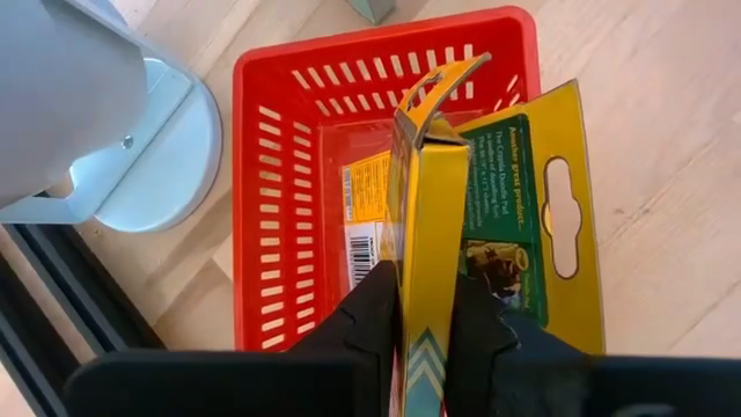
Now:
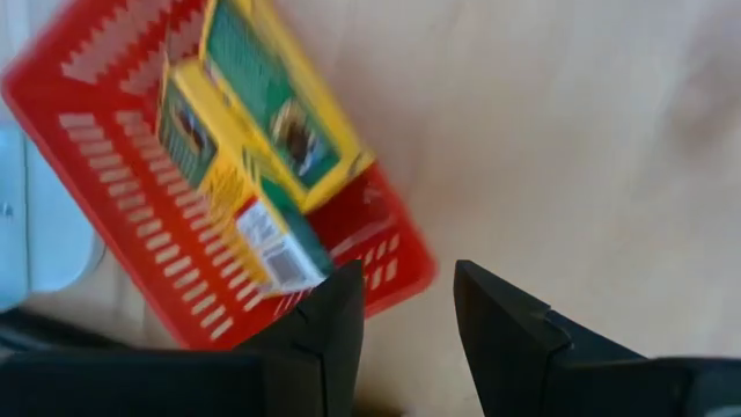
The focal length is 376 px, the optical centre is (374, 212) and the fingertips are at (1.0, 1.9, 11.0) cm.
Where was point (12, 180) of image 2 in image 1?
[157, 116]
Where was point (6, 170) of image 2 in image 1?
[155, 101]
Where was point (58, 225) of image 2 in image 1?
[165, 173]
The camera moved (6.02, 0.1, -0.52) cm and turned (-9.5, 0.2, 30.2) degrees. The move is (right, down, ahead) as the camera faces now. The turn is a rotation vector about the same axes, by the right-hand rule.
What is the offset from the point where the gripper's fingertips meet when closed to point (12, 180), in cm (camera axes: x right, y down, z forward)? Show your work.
In image 1: (157, 116)
Lens distortion: small
With the camera's turn undone = (157, 116) rotated by (9.5, -0.2, -30.2) degrees = (113, 179)
Parallax in x = 113 - 12 = 101 px
Pixels from centre = 113 - 374 = -261 px
Depth = (focal length · move right - pixels from centre · move ahead) / parallax = (376 · 6.02 - (-261) · (-0.52)) / 101 = (2263.52 - 135.72) / 101 = 2127.8 / 101 = 21.1 cm
Right of the camera ≈ -20.6 cm
Down from the camera ≈ -1.8 cm
Offset = (right, down, depth) - fingertips = (-20.6, -1.8, 21.1) - (1.0, 1.9, 11.0) = (-21.6, -3.7, 10.1) cm
Between the fingers? no
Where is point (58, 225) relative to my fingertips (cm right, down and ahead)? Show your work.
In image 1: (165, 173)
Lens distortion: small
With the camera's turn undone = (165, 173) rotated by (9.5, -0.2, -30.2) degrees = (155, 225)
Parallax in x = 155 - 58 = 97 px
Pixels from centre = 155 - 374 = -219 px
Depth = (focal length · move right - pixels from centre · move ahead) / parallax = (376 · 6.02 - (-219) · (-0.52)) / 97 = (2263.52 - 113.88) / 97 = 2149.64 / 97 = 22.2 cm
Right of the camera ≈ -18.9 cm
Down from the camera ≈ 0.8 cm
Offset = (right, down, depth) - fingertips = (-18.9, 0.8, 22.2) - (1.0, 1.9, 11.0) = (-19.9, -1.1, 11.2) cm
Between the fingers? no
